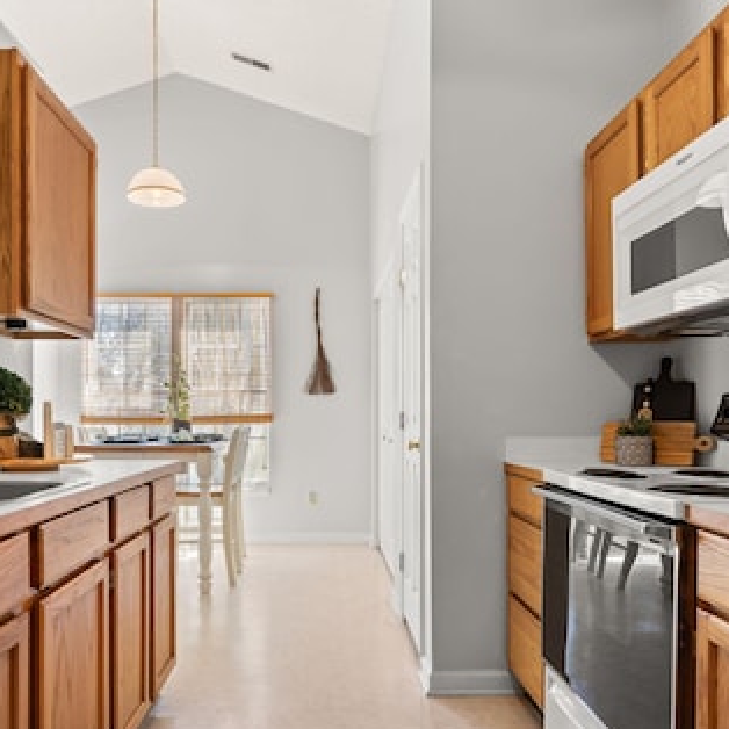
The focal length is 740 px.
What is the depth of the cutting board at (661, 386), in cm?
266.2
